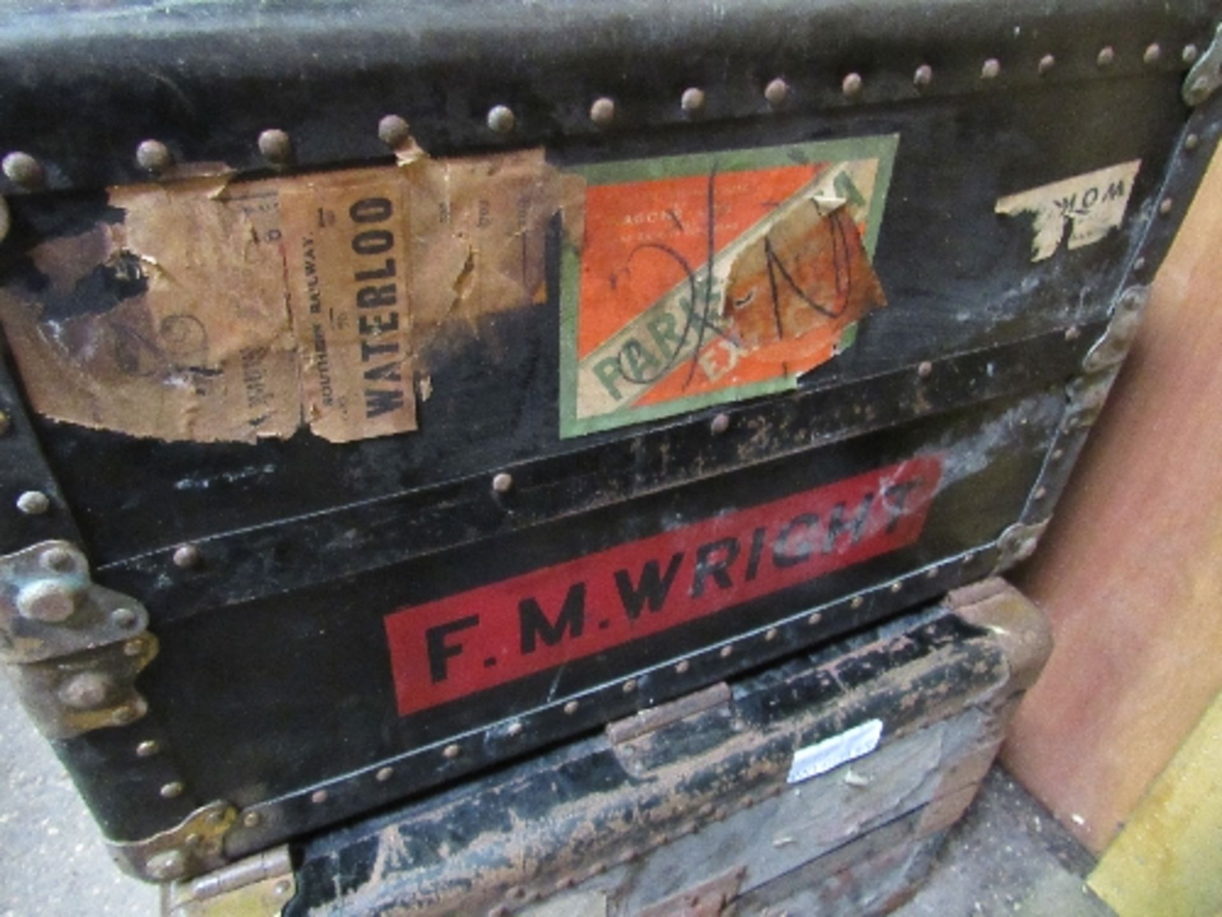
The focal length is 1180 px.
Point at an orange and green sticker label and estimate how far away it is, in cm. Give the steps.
Position in the image: (715, 275)
Opposite edges: (561, 370), (893, 158)
Apparent size = sqrt((893 - 561)^2 + (370 - 158)^2) = 394 px
True size: about 20.1 cm
Depth = focal length * true size / apparent size = 1180 * 20.1 / 394 = 60.2 cm
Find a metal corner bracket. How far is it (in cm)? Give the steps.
Position in the image: (179, 846)
Opposite edges: (120, 868), (236, 821)
Apparent size = sqrt((236 - 120)^2 + (868 - 821)^2) = 125 px
True size: about 6.7 cm
Depth = focal length * true size / apparent size = 1180 * 6.7 / 125 = 63.2 cm
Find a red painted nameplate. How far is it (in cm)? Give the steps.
Position in the image: (649, 583)
Opposite edges: (395, 667), (932, 490)
Apparent size = sqrt((932 - 395)^2 + (667 - 490)^2) = 565 px
True size: about 34.1 cm
Depth = focal length * true size / apparent size = 1180 * 34.1 / 565 = 71.2 cm
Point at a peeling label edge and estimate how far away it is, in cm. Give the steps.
Position in the image: (835, 751)
Opposite edges: (786, 778), (881, 728)
Apparent size = sqrt((881 - 786)^2 + (778 - 728)^2) = 107 px
True size: about 7.6 cm
Depth = focal length * true size / apparent size = 1180 * 7.6 / 107 = 83.8 cm
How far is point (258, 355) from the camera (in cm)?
51.2
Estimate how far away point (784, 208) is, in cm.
59.7
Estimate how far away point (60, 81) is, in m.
0.444
